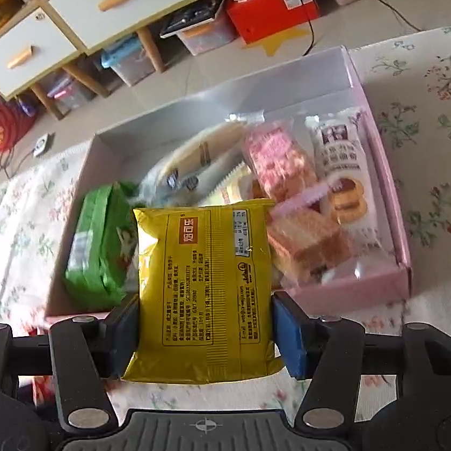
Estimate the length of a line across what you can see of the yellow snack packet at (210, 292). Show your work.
Physical span ≈ 4.5 cm
Edge pixels: (139, 297), (271, 289)
Span in the image = √((271 − 139)² + (297 − 289)²) = 132 px
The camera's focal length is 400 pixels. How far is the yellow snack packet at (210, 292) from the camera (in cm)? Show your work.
Depth = focal length × physical span ÷ span in the image = 400 × 4.5 ÷ 132 = 13.6 cm
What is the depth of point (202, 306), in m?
0.129
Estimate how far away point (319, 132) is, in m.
0.273
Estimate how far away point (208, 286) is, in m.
0.132
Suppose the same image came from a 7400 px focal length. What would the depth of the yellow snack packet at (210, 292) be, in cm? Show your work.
Depth = focal length × physical span ÷ span in the image = 7400 × 4.5 ÷ 132 = 252.3 cm
